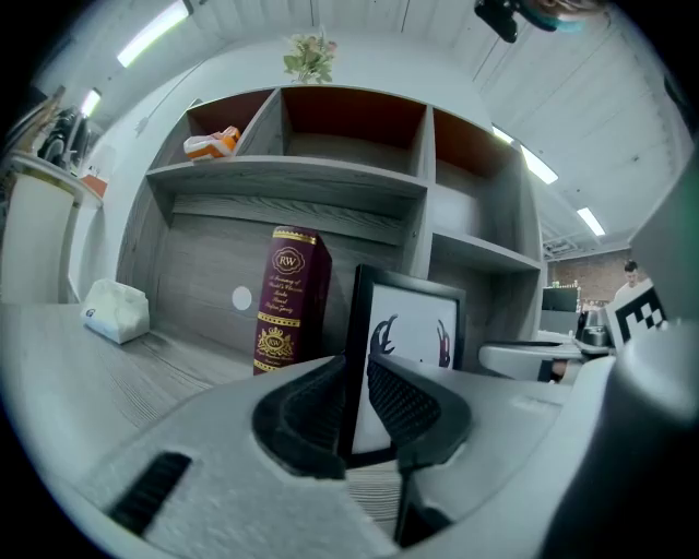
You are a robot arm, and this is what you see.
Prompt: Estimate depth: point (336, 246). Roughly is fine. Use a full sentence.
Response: From the viewpoint of this photo, point (336, 246) is 32 centimeters away.

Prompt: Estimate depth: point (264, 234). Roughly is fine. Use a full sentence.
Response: From the viewpoint of this photo, point (264, 234) is 31 centimeters away.

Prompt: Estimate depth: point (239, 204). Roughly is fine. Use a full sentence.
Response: From the viewpoint of this photo, point (239, 204) is 30 centimeters away.

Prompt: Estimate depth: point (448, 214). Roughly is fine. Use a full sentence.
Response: From the viewpoint of this photo, point (448, 214) is 33 centimeters away.

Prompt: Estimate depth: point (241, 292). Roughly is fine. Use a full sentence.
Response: From the viewpoint of this photo, point (241, 292) is 30 centimeters away.

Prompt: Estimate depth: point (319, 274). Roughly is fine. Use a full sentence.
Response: From the viewpoint of this photo, point (319, 274) is 19 centimeters away.

